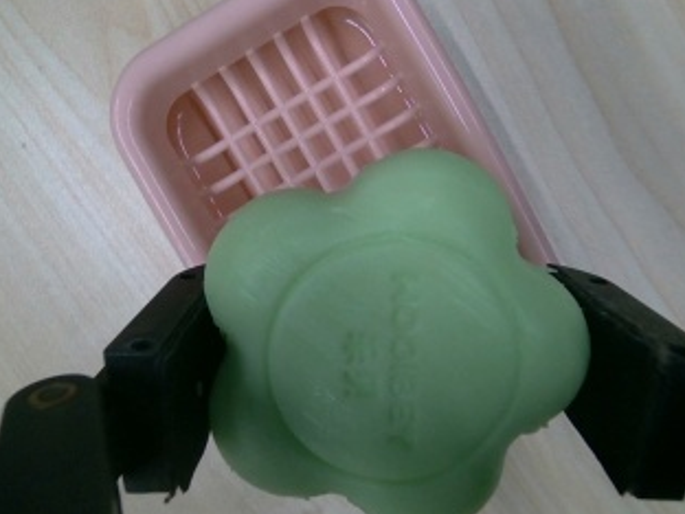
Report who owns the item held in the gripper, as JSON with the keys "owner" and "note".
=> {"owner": null, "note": "The photo doesn't show who owns it, so I can't tell."}
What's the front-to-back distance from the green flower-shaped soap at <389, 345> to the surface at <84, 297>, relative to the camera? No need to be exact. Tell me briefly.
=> My estimate is 9 cm.
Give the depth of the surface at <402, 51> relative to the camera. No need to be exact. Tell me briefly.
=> Depth: 12 cm.
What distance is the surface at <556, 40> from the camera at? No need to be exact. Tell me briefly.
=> Maybe 15 cm.
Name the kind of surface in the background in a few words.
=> Light wood-grain surface
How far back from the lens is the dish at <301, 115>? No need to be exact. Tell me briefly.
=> It's 14 cm away.
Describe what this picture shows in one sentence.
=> A black gripper holds a green, flower-shaped bar of soap with embossed lettering above a pink soap dish with a grid inside, on a pale wood-grain surface.
